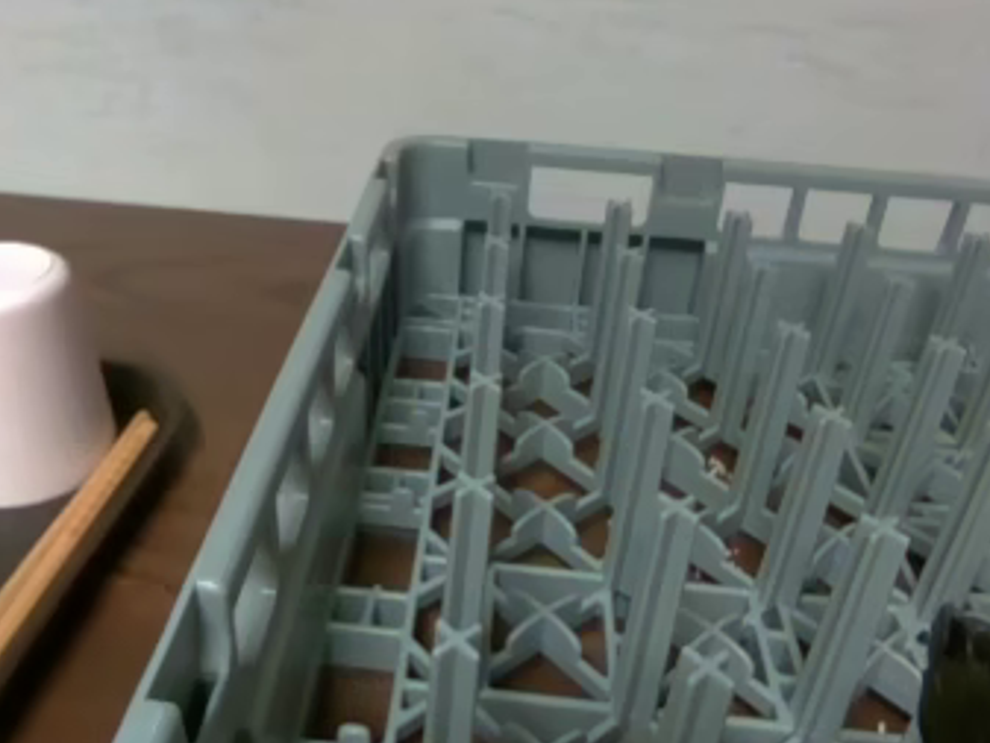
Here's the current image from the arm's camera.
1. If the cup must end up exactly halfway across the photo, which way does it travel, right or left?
right
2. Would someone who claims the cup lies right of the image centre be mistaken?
yes
